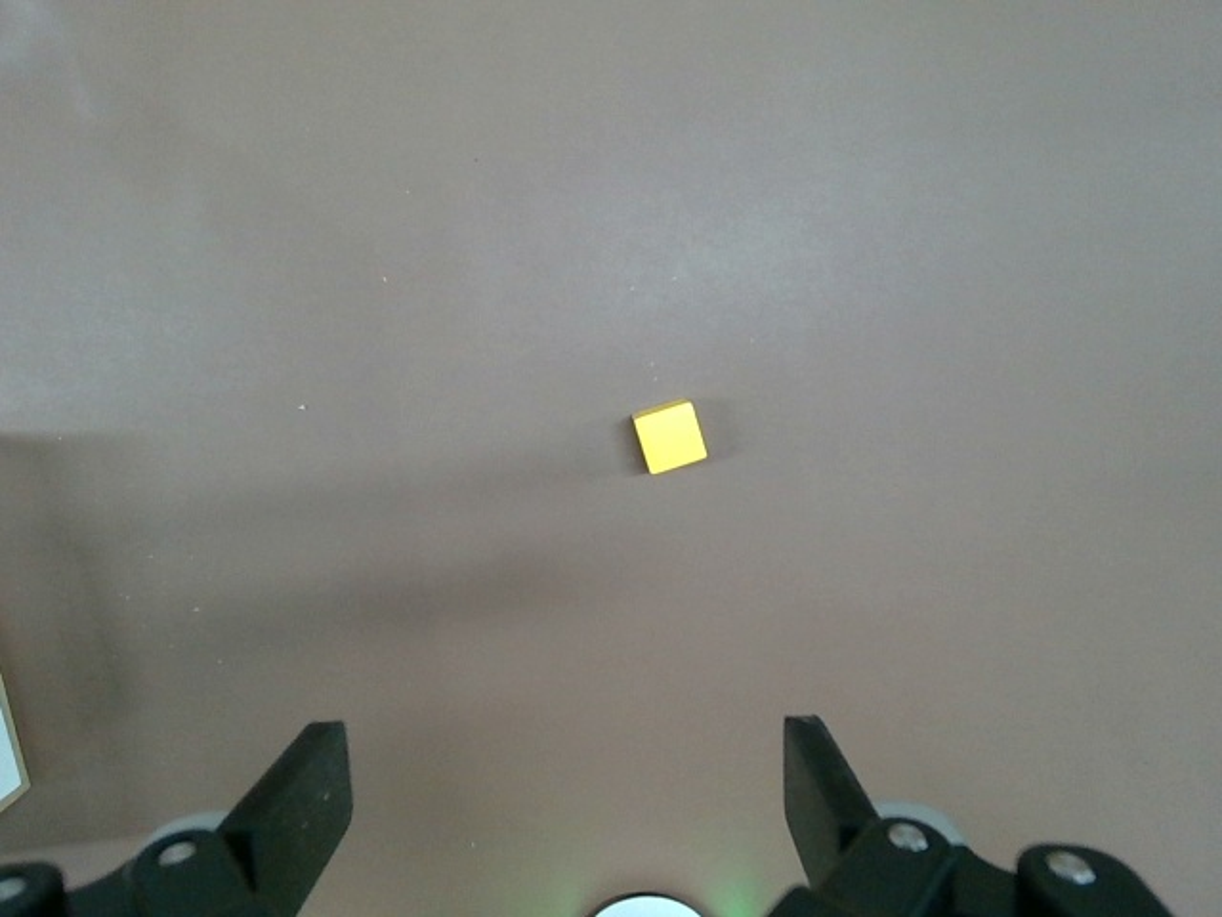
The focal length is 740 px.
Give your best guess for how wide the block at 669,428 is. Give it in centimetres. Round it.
5 centimetres, roughly.
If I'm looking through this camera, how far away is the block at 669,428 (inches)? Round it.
Its depth is about 24 inches.
